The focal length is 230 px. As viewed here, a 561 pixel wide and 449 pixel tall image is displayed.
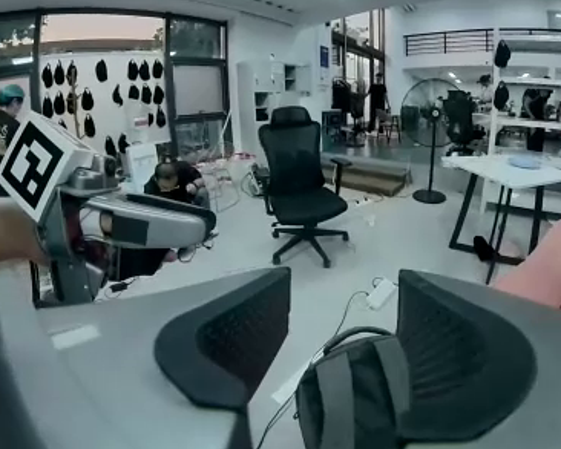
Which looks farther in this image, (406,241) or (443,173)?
(443,173)

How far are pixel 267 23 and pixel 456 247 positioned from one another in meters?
4.187

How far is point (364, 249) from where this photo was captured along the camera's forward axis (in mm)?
1834

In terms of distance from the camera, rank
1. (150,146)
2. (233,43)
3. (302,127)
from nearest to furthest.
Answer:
1. (302,127)
2. (150,146)
3. (233,43)

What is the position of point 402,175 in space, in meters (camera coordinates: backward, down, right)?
(-2.791, -0.614, 1.636)

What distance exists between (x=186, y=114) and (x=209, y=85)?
57.3 centimetres

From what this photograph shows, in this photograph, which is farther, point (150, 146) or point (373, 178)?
point (373, 178)

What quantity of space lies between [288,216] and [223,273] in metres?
0.699

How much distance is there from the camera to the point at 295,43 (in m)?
3.419

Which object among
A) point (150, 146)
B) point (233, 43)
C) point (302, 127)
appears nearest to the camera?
point (302, 127)

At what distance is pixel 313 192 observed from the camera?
187.2 centimetres

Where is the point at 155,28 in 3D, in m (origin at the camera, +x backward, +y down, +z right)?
(-2.384, -2.456, -1.908)

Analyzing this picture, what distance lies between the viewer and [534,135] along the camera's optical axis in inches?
74.95

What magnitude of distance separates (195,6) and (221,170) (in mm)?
2352

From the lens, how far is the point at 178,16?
2439mm

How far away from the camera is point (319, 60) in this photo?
3.890 m

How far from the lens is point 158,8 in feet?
7.207

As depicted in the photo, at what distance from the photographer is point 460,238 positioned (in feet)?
5.377

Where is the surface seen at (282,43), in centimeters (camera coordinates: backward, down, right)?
(-330.0, -310.8, -12.3)

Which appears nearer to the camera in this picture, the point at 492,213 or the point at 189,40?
the point at 492,213

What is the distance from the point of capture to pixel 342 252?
73.02 inches

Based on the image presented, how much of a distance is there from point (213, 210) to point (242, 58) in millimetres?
2345

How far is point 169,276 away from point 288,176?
4.021 ft
